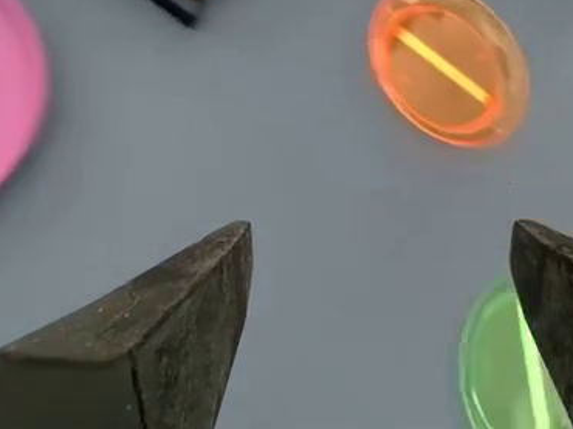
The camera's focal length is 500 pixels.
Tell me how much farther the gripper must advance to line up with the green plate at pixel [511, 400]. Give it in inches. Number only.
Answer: 7.7
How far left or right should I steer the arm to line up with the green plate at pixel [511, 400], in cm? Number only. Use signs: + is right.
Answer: 11.3
